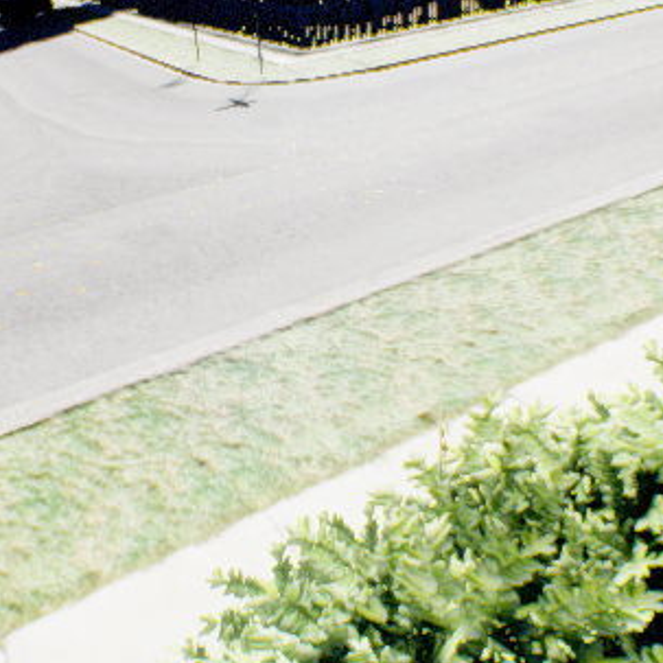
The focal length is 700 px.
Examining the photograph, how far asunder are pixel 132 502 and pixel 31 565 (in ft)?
2.48

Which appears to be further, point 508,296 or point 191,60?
point 191,60

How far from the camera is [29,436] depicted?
19.1ft

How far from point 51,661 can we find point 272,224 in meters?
6.15

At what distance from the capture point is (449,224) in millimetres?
9026

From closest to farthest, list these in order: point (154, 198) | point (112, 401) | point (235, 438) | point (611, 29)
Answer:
point (235, 438), point (112, 401), point (154, 198), point (611, 29)

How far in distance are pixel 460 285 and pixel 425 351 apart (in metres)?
1.26

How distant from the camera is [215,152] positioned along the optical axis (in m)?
12.1

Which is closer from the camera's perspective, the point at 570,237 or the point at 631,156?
the point at 570,237

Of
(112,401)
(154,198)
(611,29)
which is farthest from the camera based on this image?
(611,29)

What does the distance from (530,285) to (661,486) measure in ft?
12.8

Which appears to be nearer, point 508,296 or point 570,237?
point 508,296

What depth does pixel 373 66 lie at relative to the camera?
1661 centimetres

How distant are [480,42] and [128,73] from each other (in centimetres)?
981

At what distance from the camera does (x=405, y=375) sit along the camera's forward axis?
626cm

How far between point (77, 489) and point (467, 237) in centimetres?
543

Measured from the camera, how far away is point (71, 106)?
1582cm

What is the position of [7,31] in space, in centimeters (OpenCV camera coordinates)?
(-1446, -1334, 2852)

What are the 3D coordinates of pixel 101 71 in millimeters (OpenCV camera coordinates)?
(-6798, -7693, 19265)

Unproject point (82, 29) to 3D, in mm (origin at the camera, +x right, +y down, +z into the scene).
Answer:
(-10258, -12391, 26482)

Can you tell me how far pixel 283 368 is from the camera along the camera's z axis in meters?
6.43

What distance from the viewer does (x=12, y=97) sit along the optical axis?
17122 millimetres

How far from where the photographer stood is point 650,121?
39.2 feet
